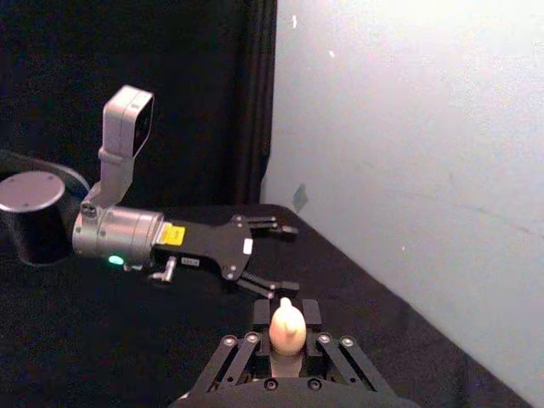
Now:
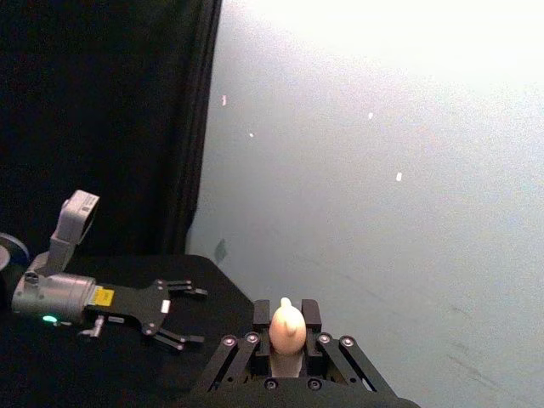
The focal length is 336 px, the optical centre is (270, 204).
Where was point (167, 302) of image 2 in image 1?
[249, 241]
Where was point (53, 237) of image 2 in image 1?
[101, 151]
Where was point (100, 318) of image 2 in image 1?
[172, 259]
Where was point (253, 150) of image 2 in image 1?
[335, 72]
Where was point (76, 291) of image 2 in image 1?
[141, 228]
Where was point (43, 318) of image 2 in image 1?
[109, 259]
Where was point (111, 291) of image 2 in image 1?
[182, 229]
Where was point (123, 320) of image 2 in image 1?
[199, 262]
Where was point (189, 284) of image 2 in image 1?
[273, 221]
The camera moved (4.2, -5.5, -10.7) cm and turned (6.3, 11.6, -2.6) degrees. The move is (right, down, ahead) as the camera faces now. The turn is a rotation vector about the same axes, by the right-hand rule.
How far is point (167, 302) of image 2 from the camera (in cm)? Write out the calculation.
Same point in image 1: (249, 241)
Lens distortion: small
Corrected for the turn = (249, 241) rotated by (-6.3, -11.6, 2.6) degrees = (175, 278)
Disparity in y = 278 − 302 = -24 px
Pixels from centre = 278 − 204 = 74 px
Depth = (focal length × move down − pixels from centre × move ahead) / disparity = (336 × (-5.5) − 74 × (-10.7)) / (-24) = (-1848 − (-791.8)) / (-24) = -1056.2 / (-24) = 44.0 cm
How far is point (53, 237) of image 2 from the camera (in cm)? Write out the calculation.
Same point in image 1: (101, 151)
Lens distortion: small
Corrected for the turn = (101, 151) rotated by (-6.3, -11.6, 2.6) degrees = (10, 174)
Disparity in y = 174 − 237 = -63 px
Pixels from centre = 174 − 204 = -30 px
Depth = (focal length × move down − pixels from centre × move ahead) / disparity = (336 × (-5.5) − (-30) × (-10.7)) / (-63) = (-1848 − 321) / (-63) = -2169 / (-63) = 34.4 cm
